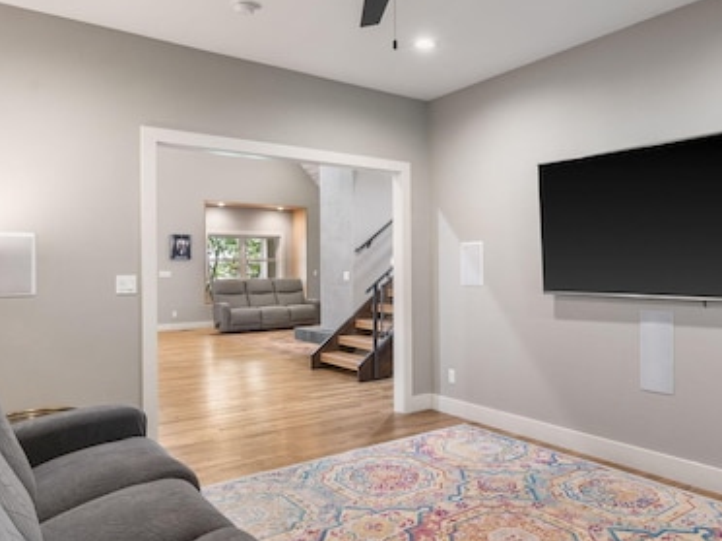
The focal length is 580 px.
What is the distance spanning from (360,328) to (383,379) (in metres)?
1.14

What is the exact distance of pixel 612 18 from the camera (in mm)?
3521

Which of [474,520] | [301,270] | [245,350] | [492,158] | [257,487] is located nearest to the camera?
[474,520]

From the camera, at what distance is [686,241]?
10.6 feet

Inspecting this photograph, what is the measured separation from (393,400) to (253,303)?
7.58 meters

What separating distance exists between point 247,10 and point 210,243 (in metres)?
10.6

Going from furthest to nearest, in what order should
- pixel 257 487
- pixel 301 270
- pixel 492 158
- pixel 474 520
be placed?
pixel 301 270 > pixel 492 158 > pixel 257 487 > pixel 474 520

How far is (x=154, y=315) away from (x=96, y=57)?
1.68 metres

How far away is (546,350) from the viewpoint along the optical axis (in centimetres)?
424

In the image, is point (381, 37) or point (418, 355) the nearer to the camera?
point (381, 37)

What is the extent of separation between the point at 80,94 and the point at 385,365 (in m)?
4.34

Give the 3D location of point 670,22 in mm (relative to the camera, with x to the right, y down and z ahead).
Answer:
(1919, -1538, 3397)

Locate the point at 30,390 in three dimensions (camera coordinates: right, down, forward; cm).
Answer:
(-192, 71, 370)

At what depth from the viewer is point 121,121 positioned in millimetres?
3987

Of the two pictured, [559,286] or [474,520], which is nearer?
[474,520]

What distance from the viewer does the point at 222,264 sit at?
1397 cm

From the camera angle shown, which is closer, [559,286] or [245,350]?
[559,286]

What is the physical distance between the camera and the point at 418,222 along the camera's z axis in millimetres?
5266

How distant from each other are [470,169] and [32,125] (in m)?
3.13

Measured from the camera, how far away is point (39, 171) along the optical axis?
3747 mm

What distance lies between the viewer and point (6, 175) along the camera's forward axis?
144 inches

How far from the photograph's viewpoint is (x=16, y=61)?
145 inches

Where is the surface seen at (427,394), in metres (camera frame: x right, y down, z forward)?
(0.63, 1.14, 5.33)
